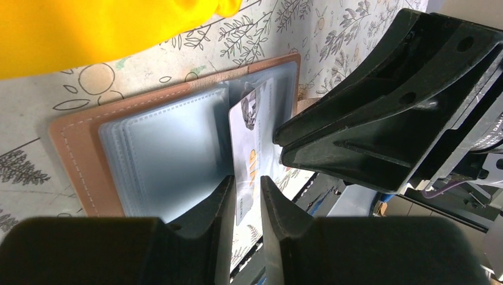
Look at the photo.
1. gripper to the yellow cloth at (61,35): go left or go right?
Left
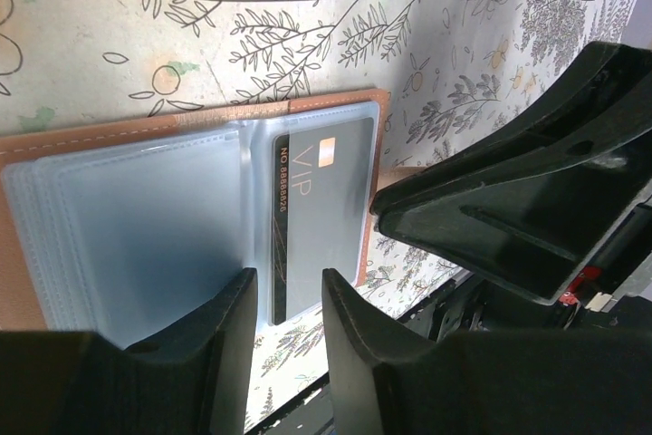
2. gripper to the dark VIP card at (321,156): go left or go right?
Right
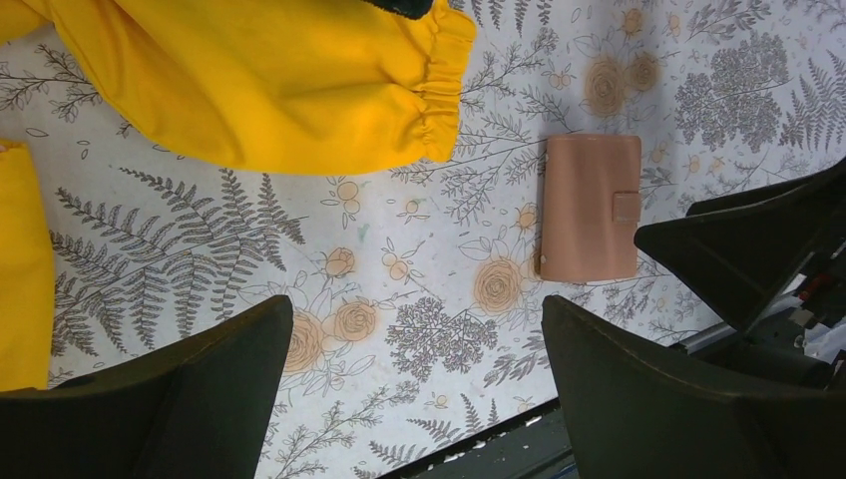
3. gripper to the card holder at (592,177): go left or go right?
Right
